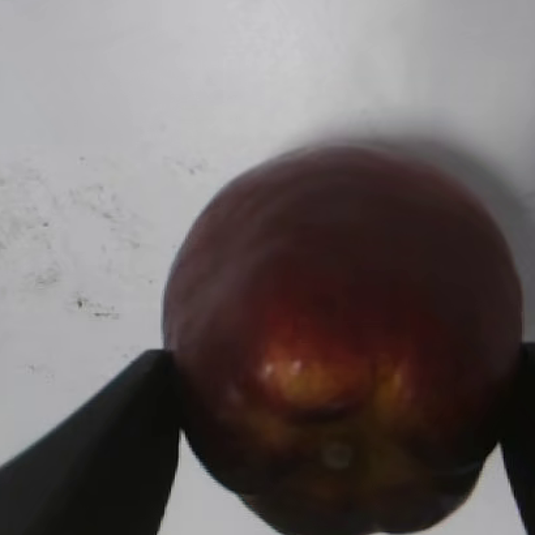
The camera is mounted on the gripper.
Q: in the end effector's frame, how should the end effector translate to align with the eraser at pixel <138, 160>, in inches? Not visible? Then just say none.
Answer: none
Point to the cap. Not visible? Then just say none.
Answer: none
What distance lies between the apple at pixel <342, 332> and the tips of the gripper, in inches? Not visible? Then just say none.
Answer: 1.2 inches
